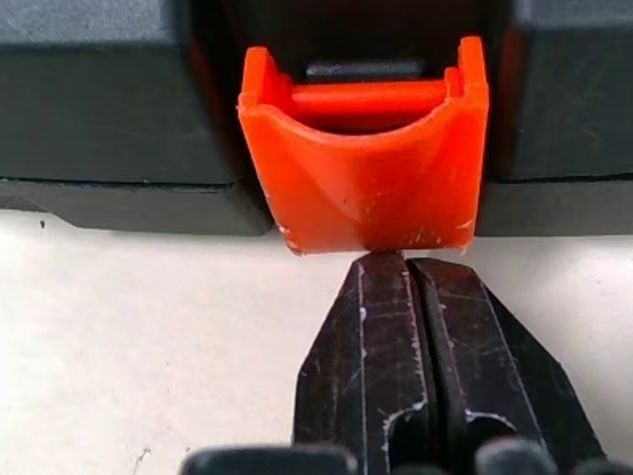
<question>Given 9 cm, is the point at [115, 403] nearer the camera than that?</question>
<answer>No</answer>
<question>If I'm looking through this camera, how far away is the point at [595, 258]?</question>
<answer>11.0 cm</answer>
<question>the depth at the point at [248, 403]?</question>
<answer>11.1 cm</answer>
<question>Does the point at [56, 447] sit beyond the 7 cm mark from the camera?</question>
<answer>Yes</answer>
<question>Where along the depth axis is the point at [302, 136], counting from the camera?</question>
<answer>6.9 cm</answer>
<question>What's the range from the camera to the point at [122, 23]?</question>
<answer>6.8 cm</answer>
